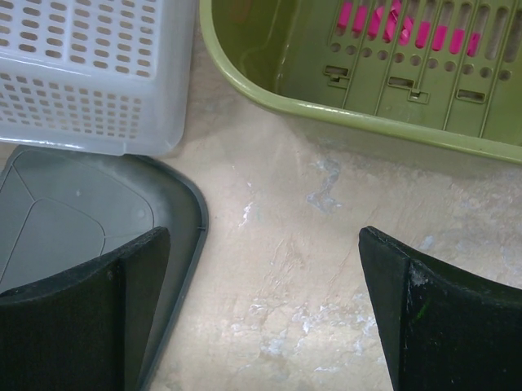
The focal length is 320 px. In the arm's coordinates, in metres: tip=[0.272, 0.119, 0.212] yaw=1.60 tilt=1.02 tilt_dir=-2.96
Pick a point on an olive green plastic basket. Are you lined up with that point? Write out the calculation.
Olive green plastic basket: at (283, 52)
Where the gripper would land if lowered vertically: (308, 233)
Offset right in the picture ≈ -0.019 m
Offset up in the picture ≈ 0.189 m
Picture right, in the arm's axes = (cos(yaw), sin(yaw)) = (cos(1.60), sin(1.60)) = (-0.029, 1.000)
Picture up, in the arm's axes = (-sin(yaw), cos(yaw)) = (-1.000, -0.029)
Move = offset right × picture right + offset up × picture up = -0.019 × (-0.029, 1.000) + 0.189 × (-1.000, -0.029) = (-0.188, -0.024) m
New position = tip + move = (0.272, 0.119) + (-0.188, -0.024) = (0.084, 0.095) m
Distance to move = √((-0.188)² + (-0.024)²) = 0.190 m
Lined up (within 0.02 m)? 0.190 ≥ 0.02, so no
